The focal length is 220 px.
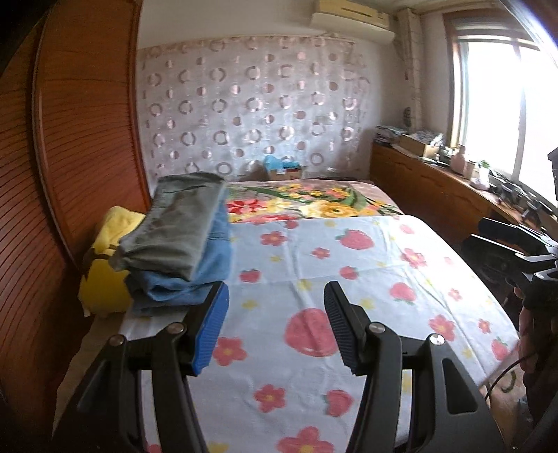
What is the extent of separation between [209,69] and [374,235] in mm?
1983

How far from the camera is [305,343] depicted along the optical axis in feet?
0.786

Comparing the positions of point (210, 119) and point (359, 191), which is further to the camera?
point (210, 119)

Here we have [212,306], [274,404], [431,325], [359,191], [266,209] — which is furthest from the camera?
[359,191]

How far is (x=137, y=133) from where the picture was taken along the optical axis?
3.029ft

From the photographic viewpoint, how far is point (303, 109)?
5.919ft

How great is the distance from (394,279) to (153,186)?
231.7cm

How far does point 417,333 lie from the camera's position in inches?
9.07

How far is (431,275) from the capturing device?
325 mm

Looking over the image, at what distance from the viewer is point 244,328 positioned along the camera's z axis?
0.258 metres

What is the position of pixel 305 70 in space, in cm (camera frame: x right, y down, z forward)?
(26.3, -151.0, 158.5)

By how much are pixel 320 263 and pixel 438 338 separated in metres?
0.308

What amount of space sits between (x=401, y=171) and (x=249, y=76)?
5.384 ft

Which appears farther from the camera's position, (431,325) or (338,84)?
(338,84)

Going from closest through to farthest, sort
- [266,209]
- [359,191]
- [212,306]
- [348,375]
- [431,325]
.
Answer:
[212,306], [348,375], [431,325], [266,209], [359,191]

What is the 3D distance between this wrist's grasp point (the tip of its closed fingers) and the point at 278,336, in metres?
0.153

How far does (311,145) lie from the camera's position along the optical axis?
2003 mm

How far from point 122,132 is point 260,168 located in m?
1.427

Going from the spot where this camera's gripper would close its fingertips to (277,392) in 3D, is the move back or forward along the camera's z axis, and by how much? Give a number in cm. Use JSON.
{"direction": "forward", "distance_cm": 5.3}

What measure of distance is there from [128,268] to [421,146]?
1995mm

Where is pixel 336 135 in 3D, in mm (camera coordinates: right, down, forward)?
(596, -970, 1940)

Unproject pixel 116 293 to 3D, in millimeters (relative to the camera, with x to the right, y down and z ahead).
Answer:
(-414, 158, 420)

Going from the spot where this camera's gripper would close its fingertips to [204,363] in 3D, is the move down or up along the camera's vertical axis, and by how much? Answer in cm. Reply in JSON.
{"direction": "down", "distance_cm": 1.8}

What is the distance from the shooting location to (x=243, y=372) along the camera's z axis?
203 mm

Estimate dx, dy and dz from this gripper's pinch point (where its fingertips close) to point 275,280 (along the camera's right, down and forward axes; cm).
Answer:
(-0.3, 4.3, 20.4)

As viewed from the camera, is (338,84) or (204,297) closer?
(204,297)

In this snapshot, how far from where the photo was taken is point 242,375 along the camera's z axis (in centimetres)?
20.0
